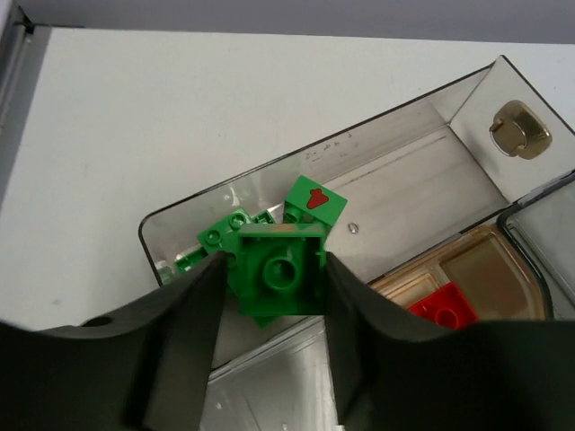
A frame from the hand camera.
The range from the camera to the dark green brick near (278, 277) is 138 mm.
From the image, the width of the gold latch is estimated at 29 mm.
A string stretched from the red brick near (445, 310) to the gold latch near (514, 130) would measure 123 mm.
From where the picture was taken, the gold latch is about 219 mm away.
